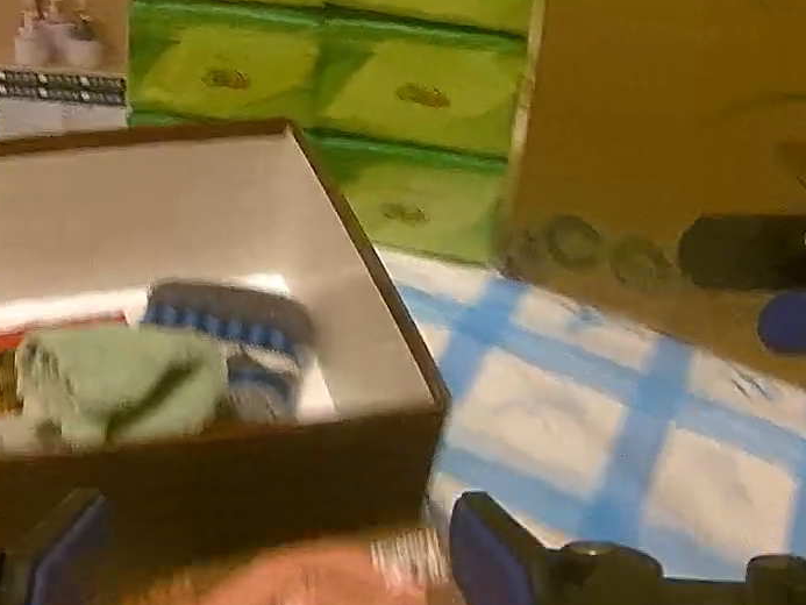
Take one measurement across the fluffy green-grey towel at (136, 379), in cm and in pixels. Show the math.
True span ≈ 9.8 cm
Endpoints: (20, 393), (226, 370)
Span in the image = √((226 - 20)² + (393 - 370)²) = 207 px
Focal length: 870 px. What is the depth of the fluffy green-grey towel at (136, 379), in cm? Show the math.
Depth = focal length × true span / span in the image = 870 × 9.8 / 207 = 41.2 cm
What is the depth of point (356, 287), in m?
0.416
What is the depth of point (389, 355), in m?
0.378
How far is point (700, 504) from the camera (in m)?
0.424
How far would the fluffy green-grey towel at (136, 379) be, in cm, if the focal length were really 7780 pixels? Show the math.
Depth = focal length × true span / span in the image = 7780 × 9.8 / 207 = 368.3 cm
